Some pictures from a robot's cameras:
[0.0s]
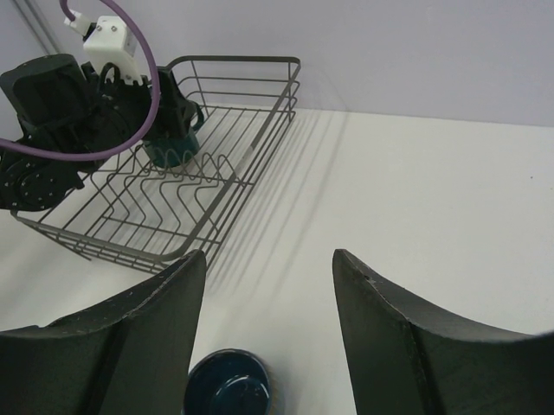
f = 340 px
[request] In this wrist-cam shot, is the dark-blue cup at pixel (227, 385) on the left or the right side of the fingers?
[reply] left
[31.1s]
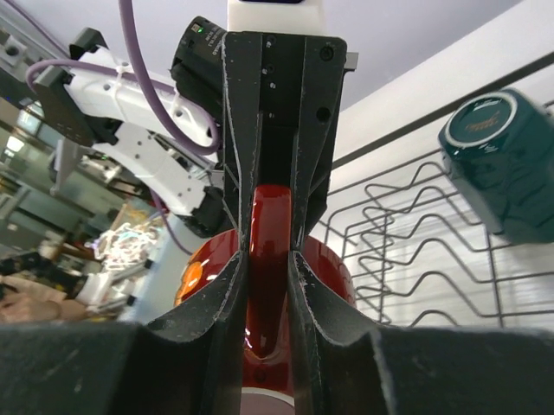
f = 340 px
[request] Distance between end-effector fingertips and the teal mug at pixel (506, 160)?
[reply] about 183 mm
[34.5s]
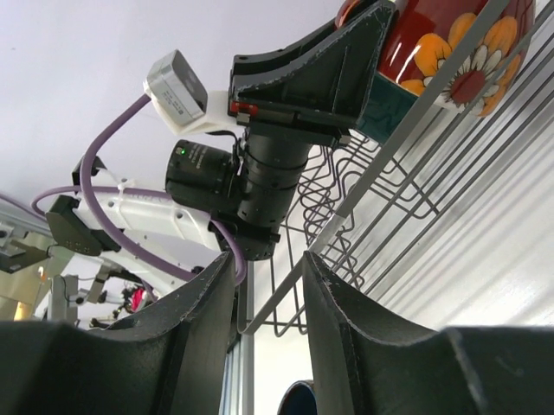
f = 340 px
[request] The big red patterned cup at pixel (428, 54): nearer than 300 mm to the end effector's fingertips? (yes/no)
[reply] yes
